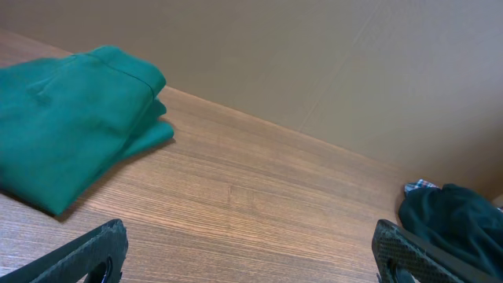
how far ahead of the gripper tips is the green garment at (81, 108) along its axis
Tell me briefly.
21.3 cm or so.
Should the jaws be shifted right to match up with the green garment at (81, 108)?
no
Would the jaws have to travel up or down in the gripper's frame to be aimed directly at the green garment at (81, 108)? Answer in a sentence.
You'd move down.
